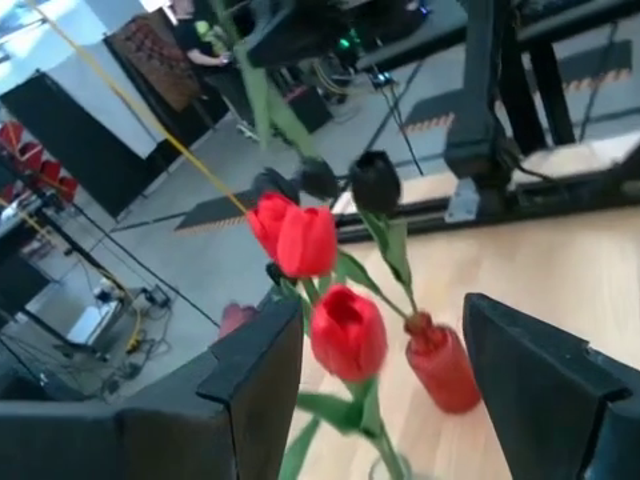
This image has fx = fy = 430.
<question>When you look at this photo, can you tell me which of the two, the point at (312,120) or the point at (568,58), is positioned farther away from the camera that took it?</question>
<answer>The point at (312,120)</answer>
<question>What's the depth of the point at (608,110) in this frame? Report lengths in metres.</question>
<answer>Roughly 2.15 m</answer>
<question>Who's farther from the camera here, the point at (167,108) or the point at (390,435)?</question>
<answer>The point at (167,108)</answer>
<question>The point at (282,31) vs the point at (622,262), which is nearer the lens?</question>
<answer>The point at (282,31)</answer>
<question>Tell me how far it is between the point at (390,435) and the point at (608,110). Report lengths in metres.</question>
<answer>Roughly 2.37 m</answer>
